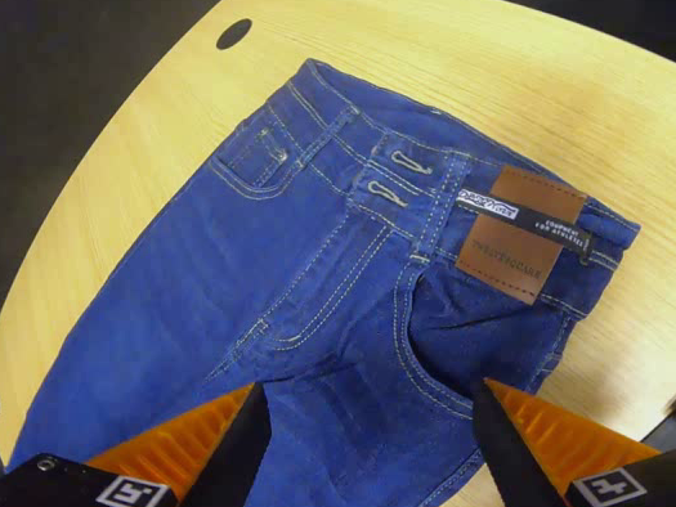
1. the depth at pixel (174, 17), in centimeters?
The depth is 47.7 centimetres.
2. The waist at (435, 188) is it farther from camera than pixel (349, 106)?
no
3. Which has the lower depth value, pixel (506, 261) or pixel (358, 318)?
Pixel (506, 261).
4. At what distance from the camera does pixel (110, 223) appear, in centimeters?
42.7 centimetres or so.
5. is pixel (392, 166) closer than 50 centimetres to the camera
yes
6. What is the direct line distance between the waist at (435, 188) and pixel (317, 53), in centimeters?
~23.4 centimetres
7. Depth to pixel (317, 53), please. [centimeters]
33.9 centimetres.
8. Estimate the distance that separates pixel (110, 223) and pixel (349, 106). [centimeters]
My estimate is 32.2 centimetres.
